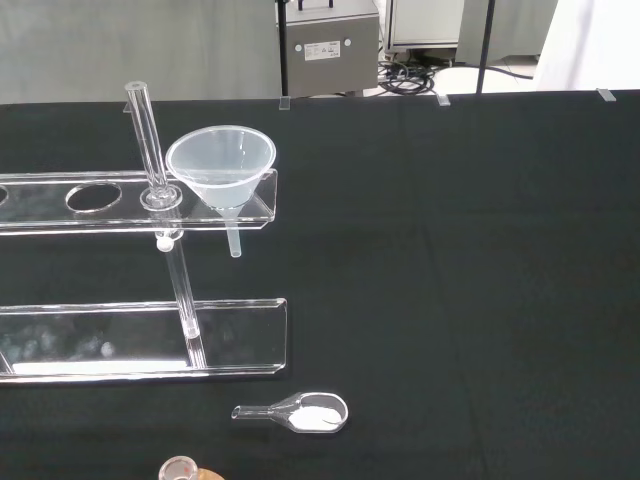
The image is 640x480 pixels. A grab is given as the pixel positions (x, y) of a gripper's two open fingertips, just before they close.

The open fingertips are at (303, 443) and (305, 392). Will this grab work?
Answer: Yes

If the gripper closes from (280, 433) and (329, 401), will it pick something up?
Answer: No

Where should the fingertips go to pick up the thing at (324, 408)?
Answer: [[311, 447], [317, 389]]

